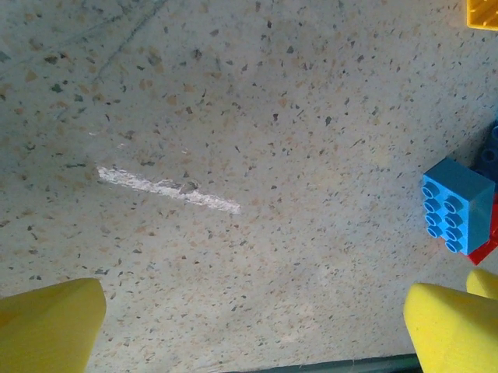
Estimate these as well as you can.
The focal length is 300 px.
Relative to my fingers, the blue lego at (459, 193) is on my right.
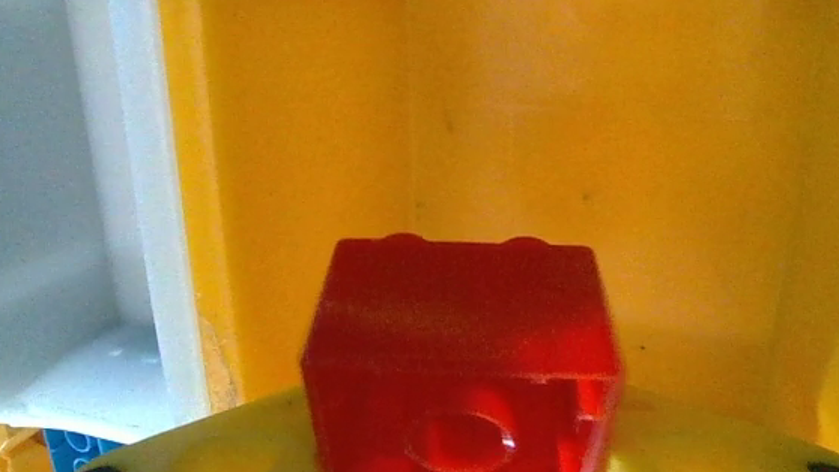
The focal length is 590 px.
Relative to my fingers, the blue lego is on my left.
